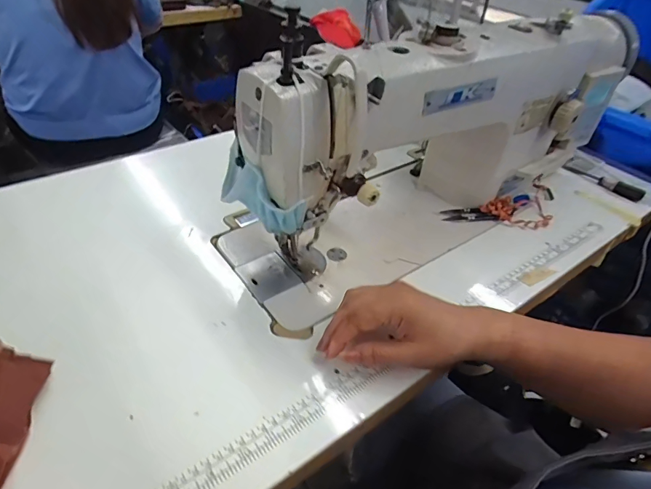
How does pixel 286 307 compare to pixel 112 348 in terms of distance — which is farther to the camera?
pixel 286 307

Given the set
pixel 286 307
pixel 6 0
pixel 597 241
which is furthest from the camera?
pixel 6 0

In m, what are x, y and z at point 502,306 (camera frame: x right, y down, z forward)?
(0.197, 0.070, 0.464)

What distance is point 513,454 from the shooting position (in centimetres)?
48.5

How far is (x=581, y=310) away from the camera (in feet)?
3.280

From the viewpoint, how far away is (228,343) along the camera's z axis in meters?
0.400

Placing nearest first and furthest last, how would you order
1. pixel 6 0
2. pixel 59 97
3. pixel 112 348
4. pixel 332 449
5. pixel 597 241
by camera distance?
pixel 332 449 → pixel 112 348 → pixel 597 241 → pixel 6 0 → pixel 59 97

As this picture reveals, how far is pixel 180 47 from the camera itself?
1610mm

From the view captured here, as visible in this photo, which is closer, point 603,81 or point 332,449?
point 332,449

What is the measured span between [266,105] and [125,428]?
0.283 metres

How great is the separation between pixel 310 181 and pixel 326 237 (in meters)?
0.156

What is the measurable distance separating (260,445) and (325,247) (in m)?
0.249

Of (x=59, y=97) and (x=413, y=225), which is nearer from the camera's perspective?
(x=413, y=225)

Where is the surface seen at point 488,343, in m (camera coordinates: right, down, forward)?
(0.139, 0.085, 0.353)

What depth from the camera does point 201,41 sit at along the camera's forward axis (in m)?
1.611

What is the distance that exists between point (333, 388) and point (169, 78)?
1658 mm

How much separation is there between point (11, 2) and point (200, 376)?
925mm

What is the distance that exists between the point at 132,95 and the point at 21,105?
0.774ft

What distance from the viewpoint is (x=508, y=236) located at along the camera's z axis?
552mm

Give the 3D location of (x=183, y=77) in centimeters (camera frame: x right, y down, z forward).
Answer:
(-56.9, -66.6, 170.0)

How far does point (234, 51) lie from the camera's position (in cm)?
169.2

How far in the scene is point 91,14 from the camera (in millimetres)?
898

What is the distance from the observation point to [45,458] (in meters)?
0.308
